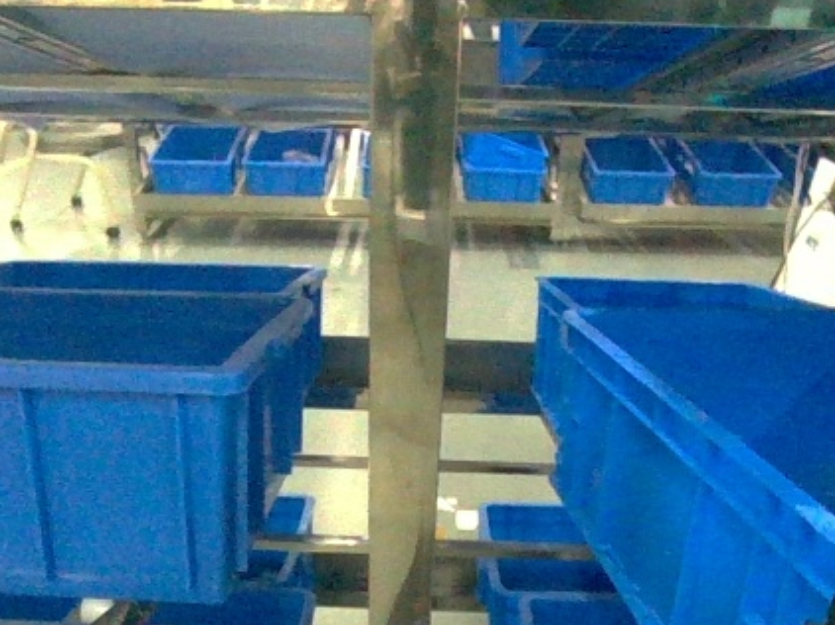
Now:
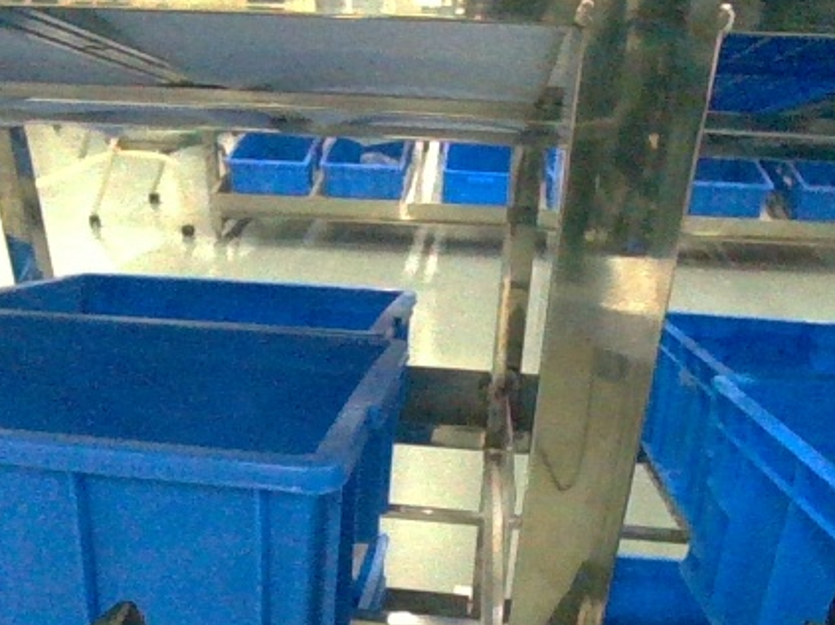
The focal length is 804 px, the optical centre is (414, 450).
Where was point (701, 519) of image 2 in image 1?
[563, 431]
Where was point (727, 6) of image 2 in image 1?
[462, 1]
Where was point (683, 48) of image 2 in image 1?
[438, 32]
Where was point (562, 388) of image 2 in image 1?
[384, 281]
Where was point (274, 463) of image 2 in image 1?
[186, 371]
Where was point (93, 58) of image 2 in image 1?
[22, 47]
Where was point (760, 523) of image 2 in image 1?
[598, 422]
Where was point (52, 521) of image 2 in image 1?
[4, 432]
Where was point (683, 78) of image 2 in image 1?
[442, 47]
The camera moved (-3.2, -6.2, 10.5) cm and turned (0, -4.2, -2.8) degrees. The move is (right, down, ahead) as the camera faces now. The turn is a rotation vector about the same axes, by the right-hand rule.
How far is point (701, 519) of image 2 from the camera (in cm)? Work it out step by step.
Match in image 1: (563, 431)
Lens distortion: small
Without the rotation = (563, 431) rotated by (0, 4.2, 2.8) degrees = (626, 440)
Disparity in y = 440 - 519 = -79 px
Pixels from centre = 440 - 450 = -10 px
Depth = (focal length * move down - pixels from centre * move ahead) / disparity = (804 * (-6.2) - (-10) * 10.5) / (-79) = (-4984.8 - (-105)) / (-79) = -4879.8 / (-79) = 61.8 cm
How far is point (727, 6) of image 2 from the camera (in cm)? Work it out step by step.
Match in image 1: (462, 1)
Lens distortion: small
Without the rotation = (462, 1) rotated by (0, 4.2, 2.8) degrees = (544, 2)
Disparity in x = 544 - 727 = -183 px
Pixels from centre = 544 - 414 = 130 px
Depth = (focal length * move right - pixels from centre * move ahead) / disparity = (804 * (-3.2) - 130 * 10.5) / (-183) = (-2572.8 - 1365) / (-183) = -3937.8 / (-183) = 21.5 cm
